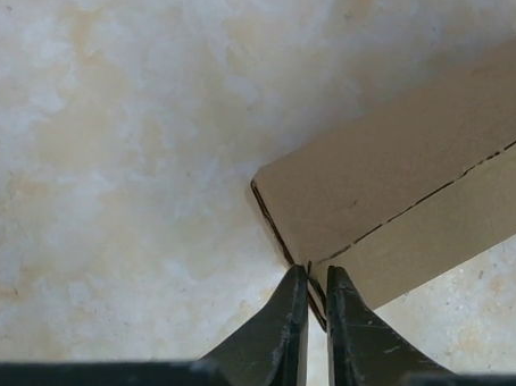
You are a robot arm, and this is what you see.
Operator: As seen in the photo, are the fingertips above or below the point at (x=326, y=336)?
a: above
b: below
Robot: a
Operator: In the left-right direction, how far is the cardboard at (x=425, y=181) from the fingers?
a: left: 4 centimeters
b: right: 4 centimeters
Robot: b
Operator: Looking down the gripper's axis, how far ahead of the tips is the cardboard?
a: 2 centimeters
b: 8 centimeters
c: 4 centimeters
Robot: c
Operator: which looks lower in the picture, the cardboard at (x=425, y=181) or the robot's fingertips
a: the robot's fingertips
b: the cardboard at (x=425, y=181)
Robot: a
